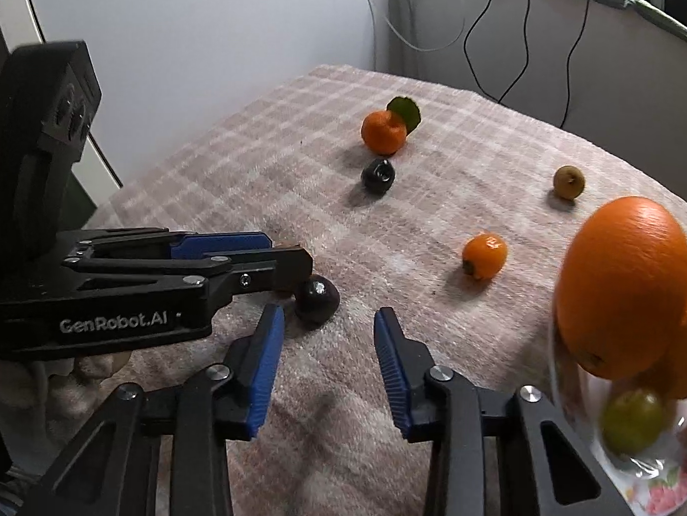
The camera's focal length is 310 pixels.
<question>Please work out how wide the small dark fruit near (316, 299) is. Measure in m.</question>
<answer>0.024 meters</answer>
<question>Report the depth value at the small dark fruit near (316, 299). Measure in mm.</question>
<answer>150 millimeters</answer>
